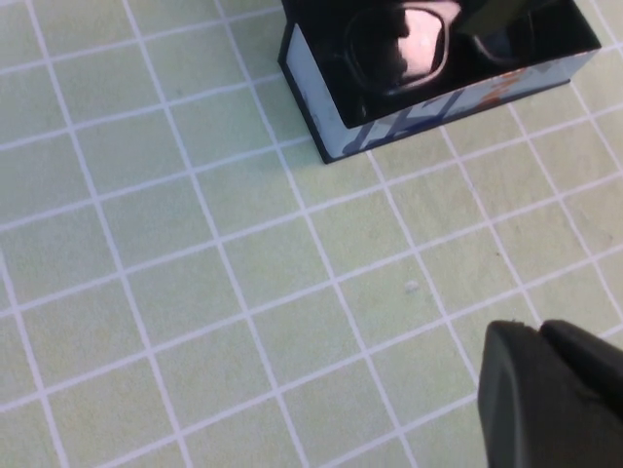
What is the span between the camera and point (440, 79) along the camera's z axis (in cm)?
30.4

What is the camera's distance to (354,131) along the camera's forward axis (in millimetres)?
296

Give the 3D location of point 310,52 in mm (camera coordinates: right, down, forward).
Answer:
(1, -96, 299)

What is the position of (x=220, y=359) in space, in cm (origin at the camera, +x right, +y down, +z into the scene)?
(-4.2, 5.6, 28.2)

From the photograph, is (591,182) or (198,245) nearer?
(198,245)

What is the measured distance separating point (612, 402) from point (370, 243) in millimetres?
235

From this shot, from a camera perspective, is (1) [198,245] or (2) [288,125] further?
(2) [288,125]

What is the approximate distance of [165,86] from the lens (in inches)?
12.70

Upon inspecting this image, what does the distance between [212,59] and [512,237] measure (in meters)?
0.195

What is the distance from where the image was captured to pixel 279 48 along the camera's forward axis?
0.342 meters

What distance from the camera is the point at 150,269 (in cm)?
29.0

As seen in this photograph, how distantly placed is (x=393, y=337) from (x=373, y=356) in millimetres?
15

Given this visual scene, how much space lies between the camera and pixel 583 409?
0.256 ft

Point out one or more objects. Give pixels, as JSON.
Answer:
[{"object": "glasses", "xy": [409, 44]}]

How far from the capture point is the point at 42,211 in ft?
0.953

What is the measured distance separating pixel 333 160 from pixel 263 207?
4.8cm

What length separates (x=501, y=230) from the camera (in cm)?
32.9

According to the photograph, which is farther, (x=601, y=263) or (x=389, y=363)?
(x=601, y=263)
